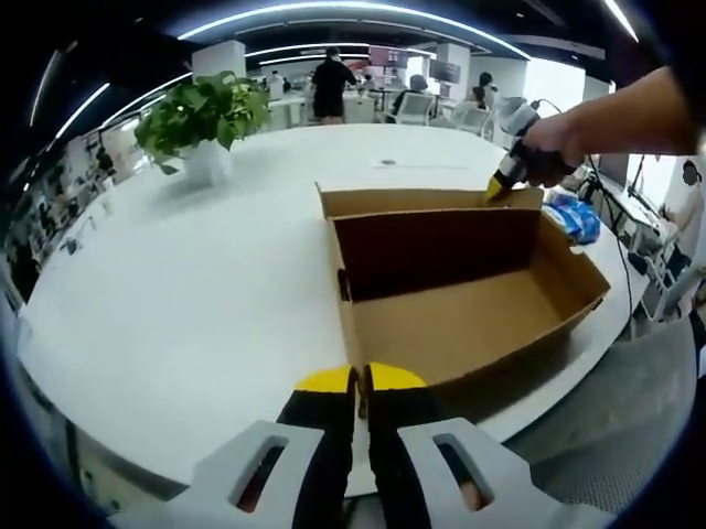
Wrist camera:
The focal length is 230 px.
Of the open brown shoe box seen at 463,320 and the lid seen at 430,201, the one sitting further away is the lid.
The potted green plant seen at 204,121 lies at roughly 13.8 inches from the camera.
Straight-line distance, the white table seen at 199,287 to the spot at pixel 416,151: 26.7 inches.
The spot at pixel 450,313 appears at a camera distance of 9.1 inches.
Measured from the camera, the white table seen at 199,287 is 10.2 inches away.
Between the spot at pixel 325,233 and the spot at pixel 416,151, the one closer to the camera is the spot at pixel 325,233.
